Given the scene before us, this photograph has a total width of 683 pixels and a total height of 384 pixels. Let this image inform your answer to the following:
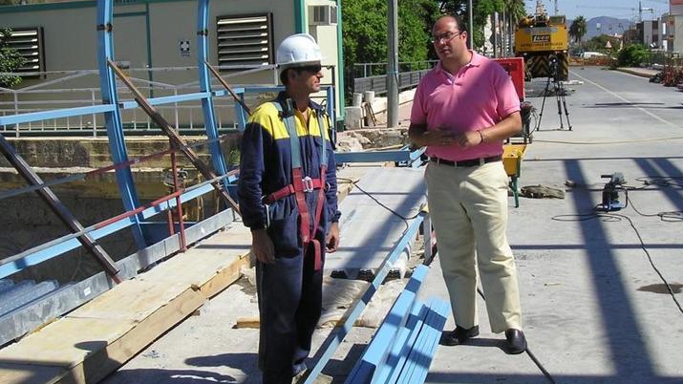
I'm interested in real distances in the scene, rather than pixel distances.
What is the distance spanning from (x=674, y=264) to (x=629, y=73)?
5590 cm

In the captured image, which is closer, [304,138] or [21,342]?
[304,138]

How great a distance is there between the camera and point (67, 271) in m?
14.3

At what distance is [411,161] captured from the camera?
10791 millimetres

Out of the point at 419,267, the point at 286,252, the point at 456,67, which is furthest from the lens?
the point at 419,267

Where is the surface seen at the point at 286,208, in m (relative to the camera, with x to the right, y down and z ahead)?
(-0.27, 0.08, 4.18)

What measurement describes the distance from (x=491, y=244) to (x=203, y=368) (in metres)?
1.91

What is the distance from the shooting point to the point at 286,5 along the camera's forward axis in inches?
687

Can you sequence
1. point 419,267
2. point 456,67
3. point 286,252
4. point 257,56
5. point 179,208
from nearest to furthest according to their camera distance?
point 286,252 → point 456,67 → point 419,267 → point 179,208 → point 257,56

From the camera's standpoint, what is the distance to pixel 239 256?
724 centimetres

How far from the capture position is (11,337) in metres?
5.28

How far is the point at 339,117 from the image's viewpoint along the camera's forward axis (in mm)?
20023

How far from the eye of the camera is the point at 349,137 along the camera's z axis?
731 inches

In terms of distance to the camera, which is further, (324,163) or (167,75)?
(167,75)

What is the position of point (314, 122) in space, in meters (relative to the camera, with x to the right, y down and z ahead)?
(-0.14, -0.36, 4.40)

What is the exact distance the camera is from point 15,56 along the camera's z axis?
1969cm

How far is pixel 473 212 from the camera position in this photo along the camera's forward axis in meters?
4.94

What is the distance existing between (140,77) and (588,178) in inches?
448

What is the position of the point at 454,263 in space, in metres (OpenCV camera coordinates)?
(0.69, 0.44, 5.18)

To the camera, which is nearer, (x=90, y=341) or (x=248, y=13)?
(x=90, y=341)

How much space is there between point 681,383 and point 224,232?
15.6 ft

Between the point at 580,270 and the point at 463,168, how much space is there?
2789 millimetres

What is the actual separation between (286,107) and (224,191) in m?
4.90
